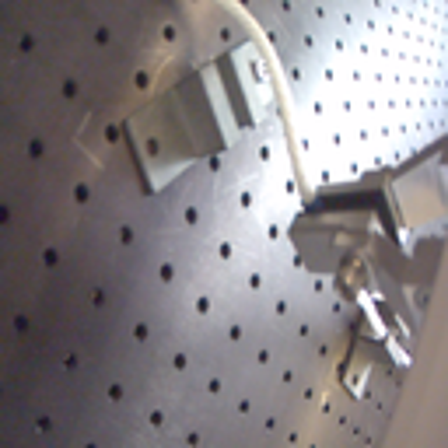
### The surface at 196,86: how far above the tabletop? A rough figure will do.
approx. 22 mm

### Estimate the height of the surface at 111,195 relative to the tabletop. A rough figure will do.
approx. 0 mm

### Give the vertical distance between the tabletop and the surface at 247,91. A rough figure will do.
approx. 28 mm

